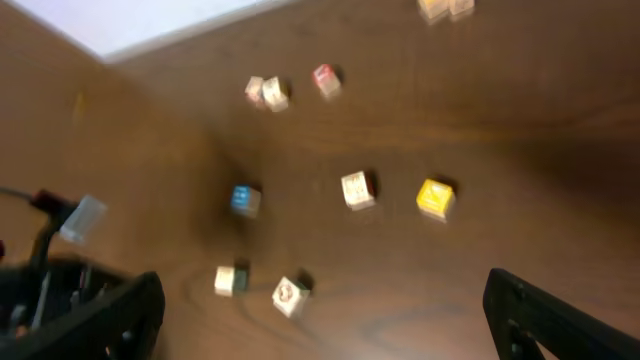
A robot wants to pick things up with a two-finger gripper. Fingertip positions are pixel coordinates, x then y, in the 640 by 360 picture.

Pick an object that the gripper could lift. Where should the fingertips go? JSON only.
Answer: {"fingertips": [[316, 93], [342, 72]]}

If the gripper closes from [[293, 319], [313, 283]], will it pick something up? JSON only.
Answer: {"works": true}

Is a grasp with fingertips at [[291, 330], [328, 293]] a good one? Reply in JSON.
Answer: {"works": false, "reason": "slips"}

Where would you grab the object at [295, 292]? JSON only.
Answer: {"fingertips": [[278, 277], [314, 315]]}

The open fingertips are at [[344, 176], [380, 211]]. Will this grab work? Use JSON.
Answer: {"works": true}

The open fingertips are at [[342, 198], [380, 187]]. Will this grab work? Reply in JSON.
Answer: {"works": true}

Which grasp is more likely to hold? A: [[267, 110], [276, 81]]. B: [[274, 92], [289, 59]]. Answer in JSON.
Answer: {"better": "A", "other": "finger_hits_object"}

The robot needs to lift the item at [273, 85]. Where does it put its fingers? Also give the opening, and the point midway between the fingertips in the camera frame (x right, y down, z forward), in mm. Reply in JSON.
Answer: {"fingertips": [[249, 99], [292, 78]], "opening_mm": 88, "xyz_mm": [-80, -153, 556]}

